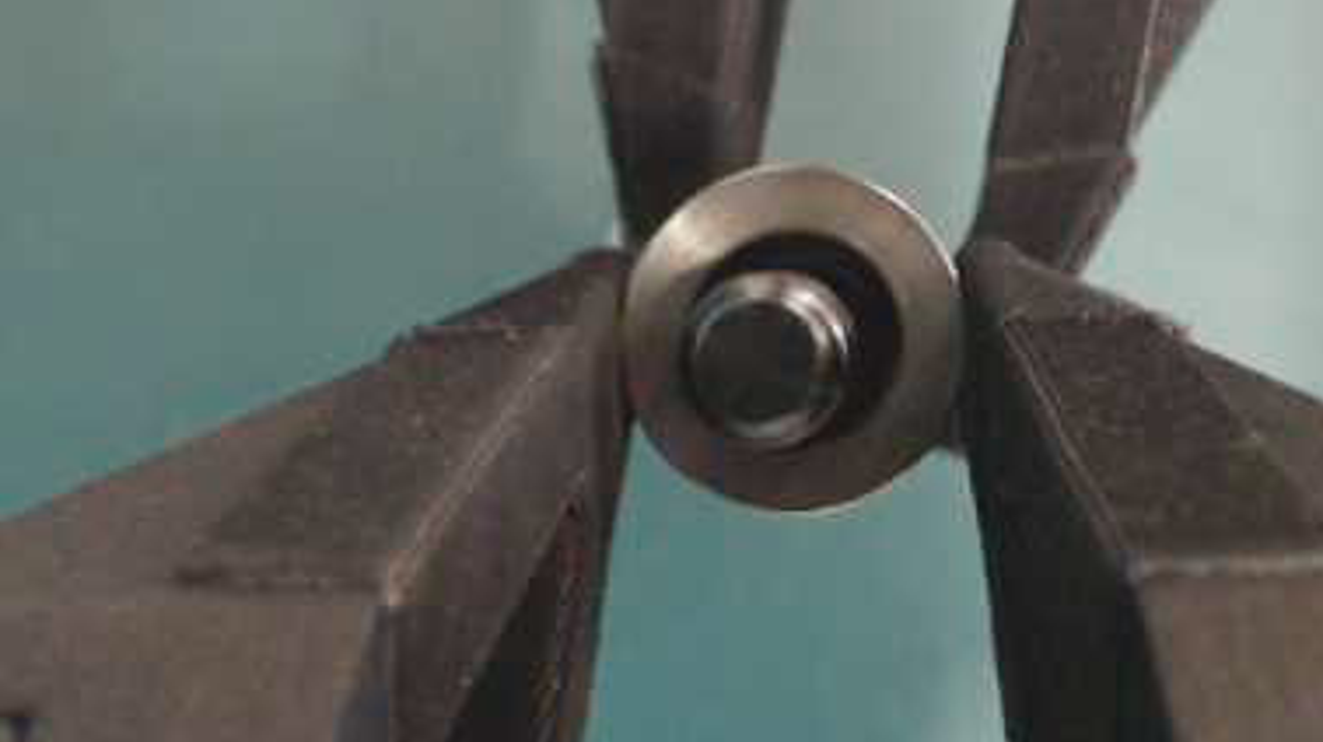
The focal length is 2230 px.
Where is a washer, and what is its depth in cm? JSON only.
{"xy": [792, 470], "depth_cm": 15.2}
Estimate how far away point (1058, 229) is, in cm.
14.2
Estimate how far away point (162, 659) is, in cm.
7.8
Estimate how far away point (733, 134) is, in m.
0.143
